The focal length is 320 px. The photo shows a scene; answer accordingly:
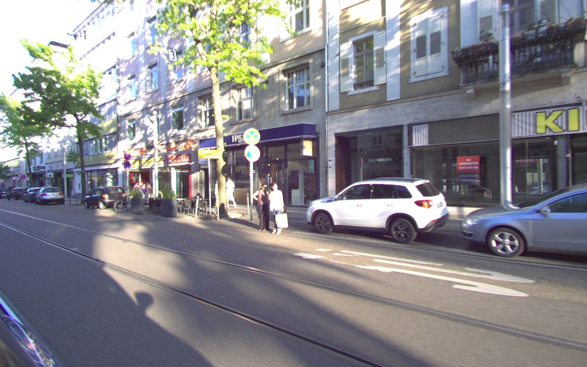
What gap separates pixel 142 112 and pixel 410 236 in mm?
25250

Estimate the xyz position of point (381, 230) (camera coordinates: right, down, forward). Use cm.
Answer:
(236, 122, 864)

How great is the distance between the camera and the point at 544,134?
10.00 metres

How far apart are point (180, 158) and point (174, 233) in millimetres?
14334

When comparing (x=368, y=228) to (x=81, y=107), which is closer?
(x=368, y=228)

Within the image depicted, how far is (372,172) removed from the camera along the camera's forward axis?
18.3 m

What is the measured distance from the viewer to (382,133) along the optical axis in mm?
14650

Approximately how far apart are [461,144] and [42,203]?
30912 mm

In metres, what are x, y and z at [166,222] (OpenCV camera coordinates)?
(-5.37, 1.59, 13.47)

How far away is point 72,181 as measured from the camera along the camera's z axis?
125 feet

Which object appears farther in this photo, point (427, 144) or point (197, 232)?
point (427, 144)

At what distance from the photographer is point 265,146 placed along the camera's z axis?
18.1 meters

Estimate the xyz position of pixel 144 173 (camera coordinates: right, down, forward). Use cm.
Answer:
(-1345, -91, 2860)

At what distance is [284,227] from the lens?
9.88m

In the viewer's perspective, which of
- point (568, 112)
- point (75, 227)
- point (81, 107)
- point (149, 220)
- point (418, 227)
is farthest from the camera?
point (81, 107)

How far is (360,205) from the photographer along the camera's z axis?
8988 mm

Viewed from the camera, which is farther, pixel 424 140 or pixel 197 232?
pixel 424 140

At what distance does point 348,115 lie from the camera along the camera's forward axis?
14.4 meters

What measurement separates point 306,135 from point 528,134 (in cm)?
838

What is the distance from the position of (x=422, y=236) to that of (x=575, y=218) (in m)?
3.28

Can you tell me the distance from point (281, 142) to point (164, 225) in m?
7.48

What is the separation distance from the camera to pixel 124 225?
12241mm

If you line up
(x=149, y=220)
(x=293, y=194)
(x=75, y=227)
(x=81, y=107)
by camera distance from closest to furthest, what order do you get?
(x=75, y=227) < (x=149, y=220) < (x=293, y=194) < (x=81, y=107)
